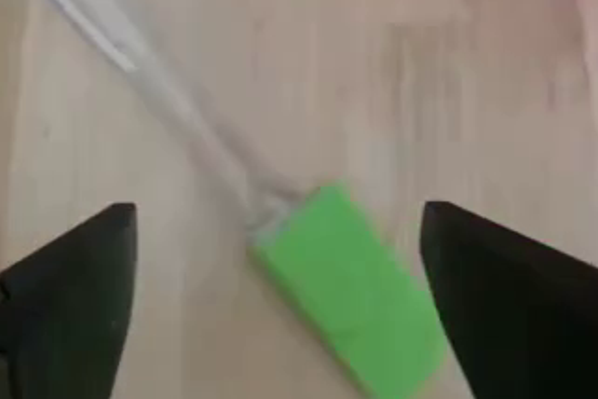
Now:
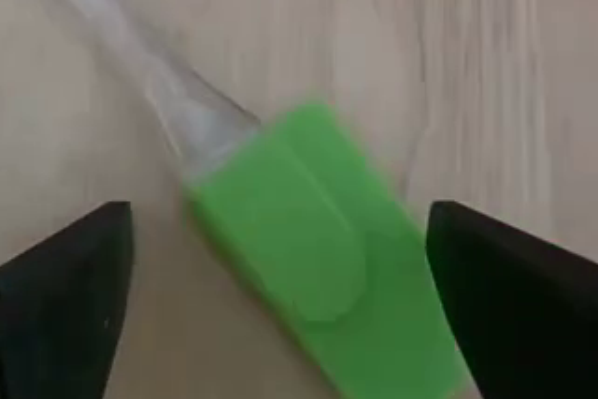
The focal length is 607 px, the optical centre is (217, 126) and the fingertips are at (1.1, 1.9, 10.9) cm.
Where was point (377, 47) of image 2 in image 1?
[372, 144]
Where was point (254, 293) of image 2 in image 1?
[298, 314]
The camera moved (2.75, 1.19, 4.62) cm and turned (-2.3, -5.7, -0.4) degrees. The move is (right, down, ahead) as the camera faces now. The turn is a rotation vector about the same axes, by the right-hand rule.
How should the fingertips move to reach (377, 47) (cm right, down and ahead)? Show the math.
Match in image 1: (372, 144)
Lens distortion: small
Corrected for the turn = (372, 144) rotated by (2.3, 5.7, 0.4) degrees = (438, 121)
Shift in y = 121 - 47 = 74 px
Pixels from centre = 121 - 126 = -5 px
Depth = (focal length · move down - pixels from centre · move ahead) / shift = (607 · 1.19 - (-5) · 4.62) / 74 = (722.33 - (-23.1)) / 74 = 745.43 / 74 = 10.1 cm
Right of the camera = (x - centre x) · depth / focal length = (377 - 217) · 10.1 / 607 = 2.7 cm
Down from the camera = (y - centre y) · depth / focal length = (47 - 126) · 10.1 / 607 = -1.3 cm
Offset = (right, down, depth) - fingertips = (2.7, -1.3, 10.1) - (1.1, 1.9, 10.9) = (1.6, -3.2, -0.8) cm
Would closing now pinch that exact spot? no
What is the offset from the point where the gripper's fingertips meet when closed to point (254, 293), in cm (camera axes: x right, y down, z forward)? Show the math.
Match in image 1: (298, 314)
Lens distortion: small
Corrected for the turn = (298, 314) rotated by (2.3, 5.7, 0.4) degrees = (358, 292)
Shift in x = 358 - 254 = 104 px
Pixels from centre = 358 - 217 = 141 px
Depth = (focal length · move right - pixels from centre · move ahead) / shift = (607 · 2.75 - 141 · 4.62) / 104 = (1669.25 - 651.42) / 104 = 1017.83 / 104 = 9.8 cm
Right of the camera = (x - centre x) · depth / focal length = (254 - 217) · 9.8 / 607 = 0.6 cm
Down from the camera = (y - centre y) · depth / focal length = (293 - 126) · 9.8 / 607 = 2.7 cm
Offset = (right, down, depth) - fingertips = (0.6, 2.7, 9.8) - (1.1, 1.9, 10.9) = (-0.5, 0.8, -1.1) cm
Would closing now pinch that exact spot? yes
